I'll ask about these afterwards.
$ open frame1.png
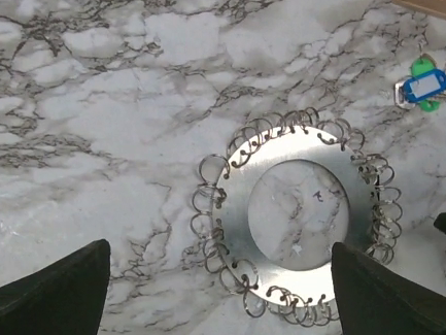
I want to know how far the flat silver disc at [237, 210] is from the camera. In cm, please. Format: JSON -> {"result_cm": 30.1}
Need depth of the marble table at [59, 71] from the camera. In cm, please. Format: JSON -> {"result_cm": 28.9}
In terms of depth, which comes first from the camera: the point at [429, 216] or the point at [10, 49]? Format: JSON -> {"result": "point at [10, 49]"}
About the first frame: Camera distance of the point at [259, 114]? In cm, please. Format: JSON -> {"result_cm": 32.1}
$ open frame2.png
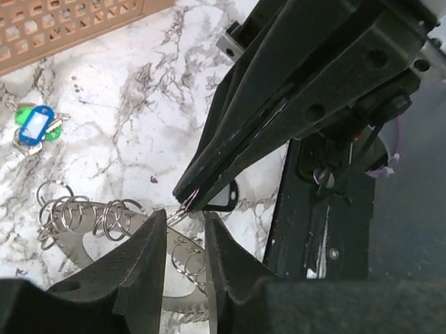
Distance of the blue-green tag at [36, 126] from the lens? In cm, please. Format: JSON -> {"result_cm": 34.9}
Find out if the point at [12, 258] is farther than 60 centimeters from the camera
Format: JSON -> {"result": false}
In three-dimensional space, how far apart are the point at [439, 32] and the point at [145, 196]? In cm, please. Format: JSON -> {"result_cm": 33.6}
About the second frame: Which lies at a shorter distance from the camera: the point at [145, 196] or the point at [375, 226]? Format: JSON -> {"result": "point at [145, 196]"}
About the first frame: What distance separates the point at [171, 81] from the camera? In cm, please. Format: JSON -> {"result_cm": 30.8}
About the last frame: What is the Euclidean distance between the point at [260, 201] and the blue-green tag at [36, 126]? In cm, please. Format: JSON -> {"result_cm": 25.3}
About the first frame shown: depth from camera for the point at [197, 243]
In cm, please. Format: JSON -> {"result_cm": 28.9}
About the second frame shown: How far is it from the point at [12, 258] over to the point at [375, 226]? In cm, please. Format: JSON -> {"result_cm": 40.4}
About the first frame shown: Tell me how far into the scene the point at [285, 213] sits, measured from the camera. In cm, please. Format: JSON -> {"result_cm": 31.1}
